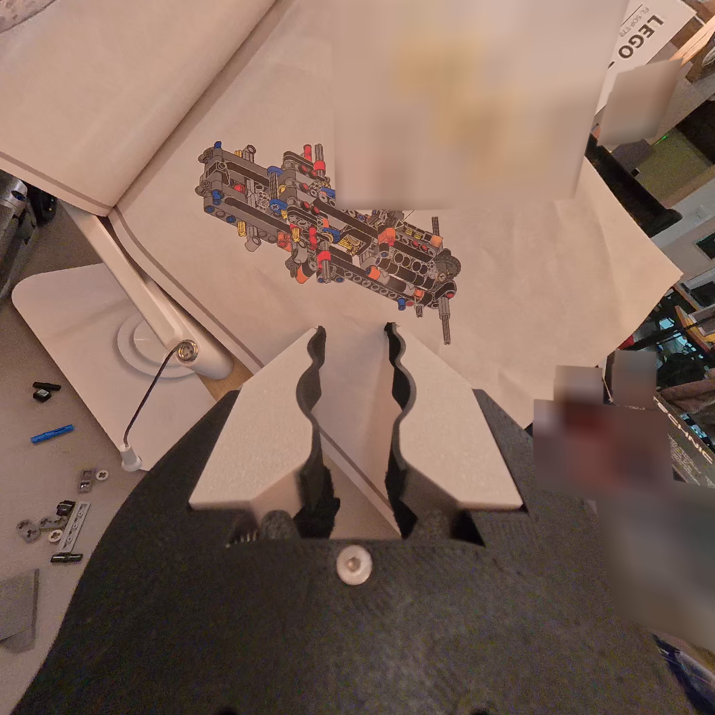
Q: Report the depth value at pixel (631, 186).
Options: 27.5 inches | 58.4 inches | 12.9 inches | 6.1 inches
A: 27.5 inches
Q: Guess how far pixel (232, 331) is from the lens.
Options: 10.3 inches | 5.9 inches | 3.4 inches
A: 5.9 inches
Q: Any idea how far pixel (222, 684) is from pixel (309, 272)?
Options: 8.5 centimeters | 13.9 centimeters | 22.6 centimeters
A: 13.9 centimeters
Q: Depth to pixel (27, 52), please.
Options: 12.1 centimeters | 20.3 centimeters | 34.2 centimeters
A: 12.1 centimeters
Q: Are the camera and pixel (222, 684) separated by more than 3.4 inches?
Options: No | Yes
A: No
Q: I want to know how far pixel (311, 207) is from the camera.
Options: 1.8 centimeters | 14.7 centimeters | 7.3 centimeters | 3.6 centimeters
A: 14.7 centimeters
